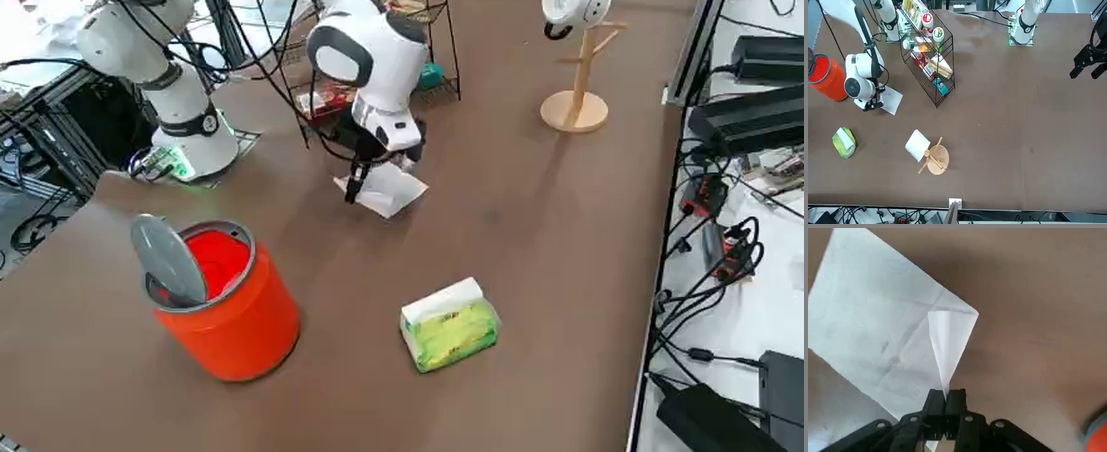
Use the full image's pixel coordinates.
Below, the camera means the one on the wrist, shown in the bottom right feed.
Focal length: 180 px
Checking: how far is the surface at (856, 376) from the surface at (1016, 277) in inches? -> 7.7 inches
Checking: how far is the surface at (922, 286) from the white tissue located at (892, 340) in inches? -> 2.5 inches
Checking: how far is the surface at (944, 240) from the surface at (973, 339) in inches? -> 3.7 inches
